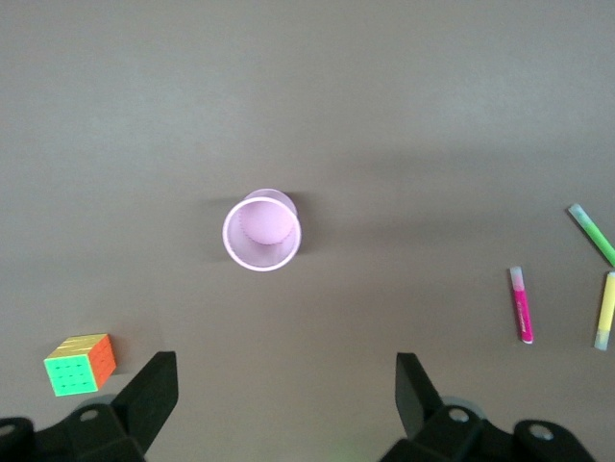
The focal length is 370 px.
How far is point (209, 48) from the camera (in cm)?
47.4
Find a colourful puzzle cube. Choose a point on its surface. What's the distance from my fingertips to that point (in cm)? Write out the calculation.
Where the fingertips would meet: at (287, 376), depth ≈ 16.4 cm
Colourful puzzle cube: at (82, 364), depth ≈ 50.9 cm
Forward = object depth - fingertip depth = 50.9 - 16.4 = 34.5 cm
Right of the fingertips ≈ -30.4 cm
Down from the fingertips ≈ 11.6 cm
Distance = √(forward² + right² + down²) = √(34.5² + (-30.4)² + 11.6²) = 47.4 cm
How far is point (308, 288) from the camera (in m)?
0.56
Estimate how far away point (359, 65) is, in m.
0.49
